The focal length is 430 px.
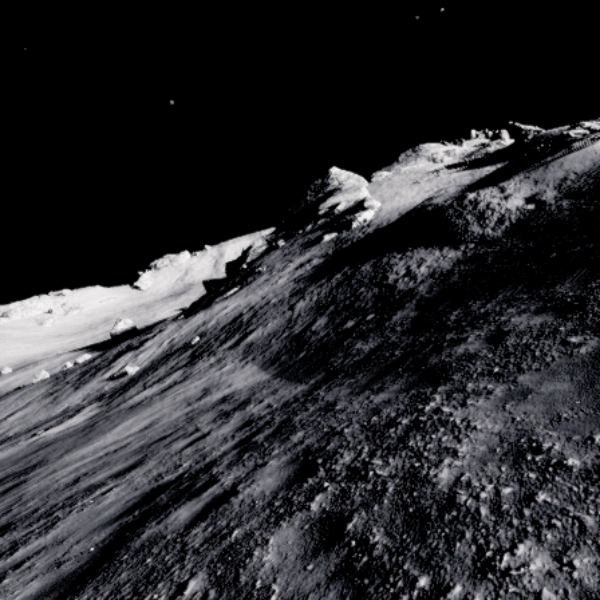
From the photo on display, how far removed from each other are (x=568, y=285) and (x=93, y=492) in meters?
8.63

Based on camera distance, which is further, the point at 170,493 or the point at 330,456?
the point at 170,493

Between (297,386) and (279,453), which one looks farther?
(297,386)

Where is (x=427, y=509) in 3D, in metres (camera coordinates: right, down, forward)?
(0.81, 1.29, 2.77)

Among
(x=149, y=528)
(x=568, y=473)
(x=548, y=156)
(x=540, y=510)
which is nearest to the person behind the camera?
(x=540, y=510)

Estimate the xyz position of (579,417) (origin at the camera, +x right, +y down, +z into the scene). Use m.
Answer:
(1.97, 0.82, 2.93)

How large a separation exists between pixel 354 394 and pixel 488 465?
157 inches

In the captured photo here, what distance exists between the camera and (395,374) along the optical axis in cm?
679

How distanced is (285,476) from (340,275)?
784 inches

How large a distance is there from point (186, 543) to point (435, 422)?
7.93 ft

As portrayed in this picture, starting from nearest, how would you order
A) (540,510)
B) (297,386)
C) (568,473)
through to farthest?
(540,510) < (568,473) < (297,386)

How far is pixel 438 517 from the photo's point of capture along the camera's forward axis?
2639 millimetres

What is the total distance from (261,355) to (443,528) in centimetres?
1478

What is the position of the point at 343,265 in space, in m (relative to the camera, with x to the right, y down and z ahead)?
(2.83, -2.22, 26.73)

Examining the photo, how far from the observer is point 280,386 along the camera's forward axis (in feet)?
37.0

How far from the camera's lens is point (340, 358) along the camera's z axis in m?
10.9

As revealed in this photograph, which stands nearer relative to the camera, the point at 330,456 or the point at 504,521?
the point at 504,521

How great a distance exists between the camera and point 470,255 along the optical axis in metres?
16.0

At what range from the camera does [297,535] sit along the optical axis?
10.6 feet

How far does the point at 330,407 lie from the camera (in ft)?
22.1

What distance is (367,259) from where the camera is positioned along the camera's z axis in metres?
24.4

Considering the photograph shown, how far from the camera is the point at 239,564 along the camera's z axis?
10.6 feet

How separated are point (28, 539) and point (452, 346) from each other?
6474 millimetres
